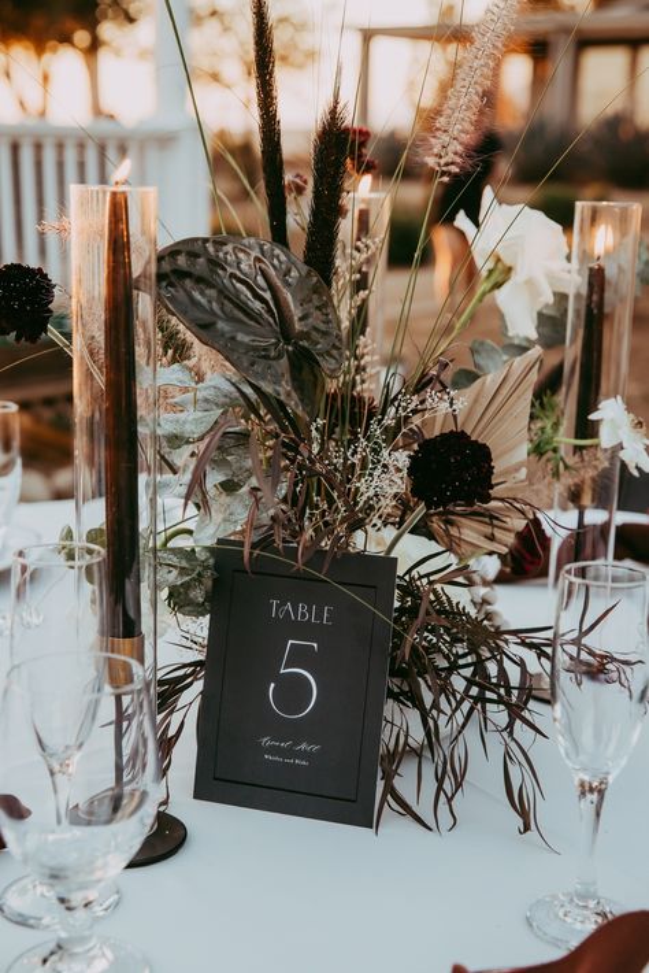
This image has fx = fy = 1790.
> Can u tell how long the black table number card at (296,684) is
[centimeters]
It comes to about 17.9cm.
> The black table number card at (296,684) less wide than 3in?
no
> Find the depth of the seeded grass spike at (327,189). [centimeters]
The depth is 114.7cm.
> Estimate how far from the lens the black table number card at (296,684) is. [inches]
The camera is 48.7in from the black table number card at (296,684).
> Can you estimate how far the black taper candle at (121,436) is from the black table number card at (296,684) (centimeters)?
About 23.4cm apart.
